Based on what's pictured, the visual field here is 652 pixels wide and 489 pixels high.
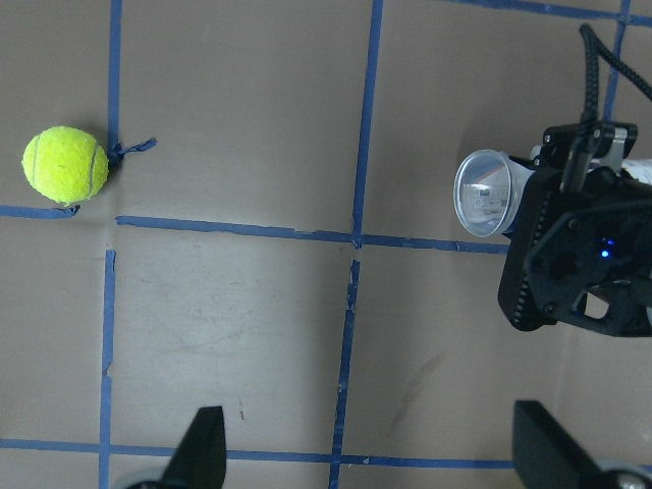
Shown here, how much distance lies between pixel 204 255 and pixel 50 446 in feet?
0.85

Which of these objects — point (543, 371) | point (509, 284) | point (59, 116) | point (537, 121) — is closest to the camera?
point (509, 284)

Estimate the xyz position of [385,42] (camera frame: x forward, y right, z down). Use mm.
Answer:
(454, 53, -194)

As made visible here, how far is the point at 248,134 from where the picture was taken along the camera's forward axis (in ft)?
1.50

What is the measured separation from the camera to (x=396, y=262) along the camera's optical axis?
48.5 cm

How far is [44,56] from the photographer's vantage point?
17.15 inches

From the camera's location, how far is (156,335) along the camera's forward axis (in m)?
0.48

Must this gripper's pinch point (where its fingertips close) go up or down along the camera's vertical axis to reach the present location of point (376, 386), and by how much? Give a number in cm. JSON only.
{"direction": "down", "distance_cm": 9.4}

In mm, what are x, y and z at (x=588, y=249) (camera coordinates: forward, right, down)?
(245, 134, 3)

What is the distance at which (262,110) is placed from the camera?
1.495 ft

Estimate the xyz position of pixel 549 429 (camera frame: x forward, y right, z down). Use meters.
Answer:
(0.125, 0.058, 0.050)

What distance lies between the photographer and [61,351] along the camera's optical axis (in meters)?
0.47

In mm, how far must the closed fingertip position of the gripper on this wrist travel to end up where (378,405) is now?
366

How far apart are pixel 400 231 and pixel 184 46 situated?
274 millimetres

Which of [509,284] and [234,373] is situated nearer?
[509,284]

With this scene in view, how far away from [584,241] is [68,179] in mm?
390

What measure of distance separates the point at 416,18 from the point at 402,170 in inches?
5.70

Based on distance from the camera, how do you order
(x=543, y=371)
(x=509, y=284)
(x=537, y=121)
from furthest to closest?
(x=543, y=371), (x=537, y=121), (x=509, y=284)

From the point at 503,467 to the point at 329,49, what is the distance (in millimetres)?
483

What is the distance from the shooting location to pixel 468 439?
1.697ft

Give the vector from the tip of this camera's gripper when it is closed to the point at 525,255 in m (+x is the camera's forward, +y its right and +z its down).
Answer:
(0.103, 0.097, -0.052)

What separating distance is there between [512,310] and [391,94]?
0.893ft

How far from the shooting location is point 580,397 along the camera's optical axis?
51.9cm

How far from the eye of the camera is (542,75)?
46.9cm

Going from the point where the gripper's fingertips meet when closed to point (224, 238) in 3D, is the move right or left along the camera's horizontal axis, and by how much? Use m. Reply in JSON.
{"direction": "left", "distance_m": 0.117}

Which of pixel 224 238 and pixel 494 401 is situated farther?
pixel 494 401

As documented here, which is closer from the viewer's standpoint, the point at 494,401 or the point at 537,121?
the point at 537,121
